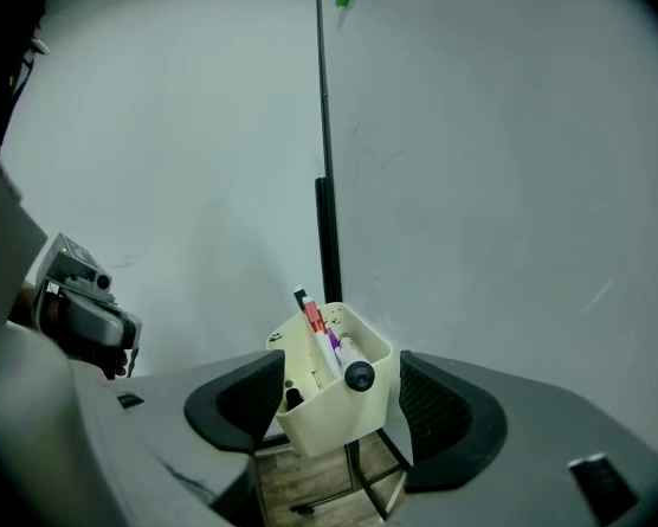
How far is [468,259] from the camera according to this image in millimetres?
80

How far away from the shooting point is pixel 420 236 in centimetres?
11.2

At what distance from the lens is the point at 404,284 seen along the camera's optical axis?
5.30 inches

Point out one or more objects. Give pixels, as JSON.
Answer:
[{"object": "whiteboard marker", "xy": [346, 361]}, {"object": "cream holder", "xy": [321, 417]}]

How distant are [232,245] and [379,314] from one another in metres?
0.459

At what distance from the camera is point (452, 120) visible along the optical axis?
2.76 inches

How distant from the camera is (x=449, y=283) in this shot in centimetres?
9.4

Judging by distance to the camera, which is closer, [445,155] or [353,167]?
[445,155]

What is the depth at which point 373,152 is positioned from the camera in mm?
146

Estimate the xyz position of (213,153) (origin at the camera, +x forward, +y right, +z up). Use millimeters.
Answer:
(451, -357, 334)

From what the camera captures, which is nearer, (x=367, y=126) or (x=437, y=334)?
(x=437, y=334)

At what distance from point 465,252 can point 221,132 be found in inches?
27.13

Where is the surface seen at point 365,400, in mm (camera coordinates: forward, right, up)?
(149, 34, -137)

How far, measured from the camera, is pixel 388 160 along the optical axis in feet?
0.423

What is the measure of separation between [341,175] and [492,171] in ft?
0.608

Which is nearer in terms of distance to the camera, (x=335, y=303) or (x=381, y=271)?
(x=381, y=271)

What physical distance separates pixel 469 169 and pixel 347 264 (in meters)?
0.180

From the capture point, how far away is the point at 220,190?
1.523ft
